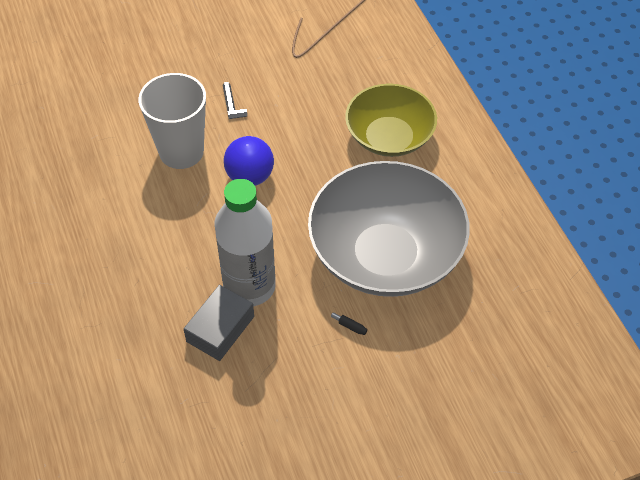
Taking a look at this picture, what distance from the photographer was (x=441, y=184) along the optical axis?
107.6 cm

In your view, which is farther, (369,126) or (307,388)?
(369,126)

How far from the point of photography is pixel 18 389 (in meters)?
0.988

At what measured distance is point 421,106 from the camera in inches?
46.25

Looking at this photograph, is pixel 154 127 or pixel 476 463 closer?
pixel 476 463

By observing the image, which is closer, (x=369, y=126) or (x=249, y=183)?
(x=249, y=183)

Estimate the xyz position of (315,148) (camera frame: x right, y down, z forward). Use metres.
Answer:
(-0.005, -0.107, 1.168)

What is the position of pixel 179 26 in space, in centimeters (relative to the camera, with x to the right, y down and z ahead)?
(-18.1, -27.6, 128.4)

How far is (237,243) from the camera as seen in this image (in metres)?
0.951

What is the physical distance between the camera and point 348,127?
114.1 cm

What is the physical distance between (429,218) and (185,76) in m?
0.313

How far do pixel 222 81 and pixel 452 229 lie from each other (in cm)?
35.9

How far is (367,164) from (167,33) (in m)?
0.361

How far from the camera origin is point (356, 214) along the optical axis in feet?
3.612

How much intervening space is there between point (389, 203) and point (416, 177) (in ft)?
0.140

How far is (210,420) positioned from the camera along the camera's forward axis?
97.0 cm

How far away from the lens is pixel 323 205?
3.526 feet
